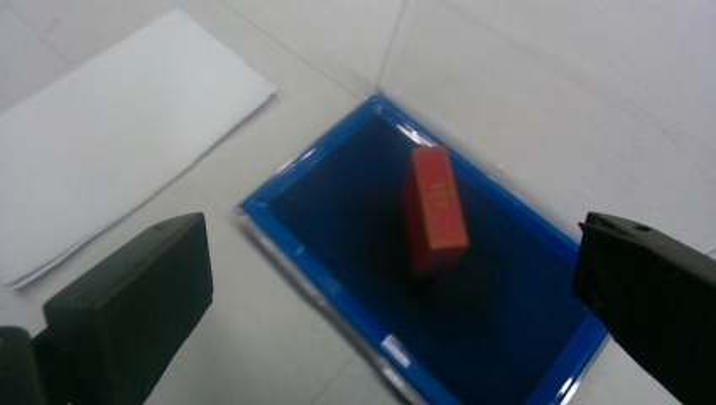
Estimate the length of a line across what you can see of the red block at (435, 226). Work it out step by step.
Actual span ≈ 3.9 cm
Opposite edges: (425, 148), (442, 270)
Apparent span = √((442 − 425)² + (270 − 148)²) = 123 px
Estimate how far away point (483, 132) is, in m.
0.182
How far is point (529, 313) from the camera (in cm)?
13.2
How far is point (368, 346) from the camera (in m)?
0.131
